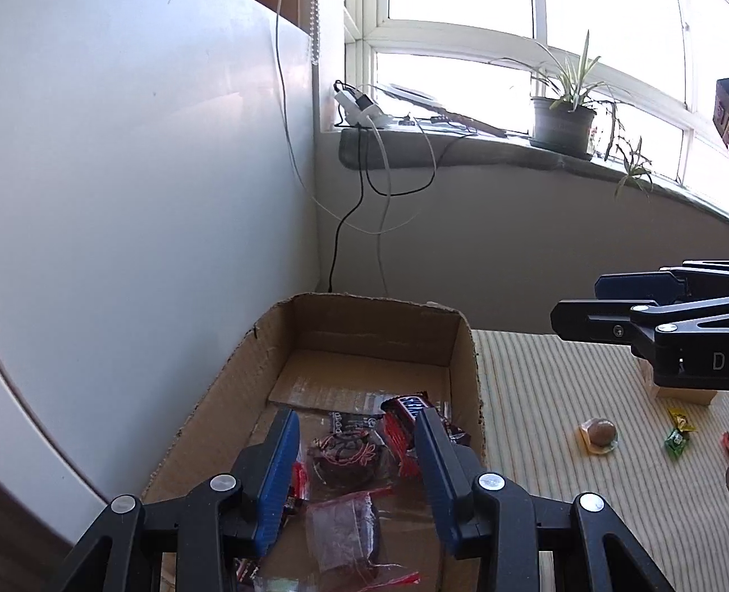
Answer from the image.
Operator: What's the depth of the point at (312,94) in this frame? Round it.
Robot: From the viewpoint of this photo, the point at (312,94) is 22 inches away.
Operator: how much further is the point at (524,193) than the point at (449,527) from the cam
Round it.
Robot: Relative to the point at (449,527), the point at (524,193) is further back by 21 inches.
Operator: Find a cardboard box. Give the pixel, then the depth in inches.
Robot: (468,348), 10 inches
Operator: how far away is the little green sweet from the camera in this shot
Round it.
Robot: In this image, the depth of the little green sweet is roughly 5 inches.
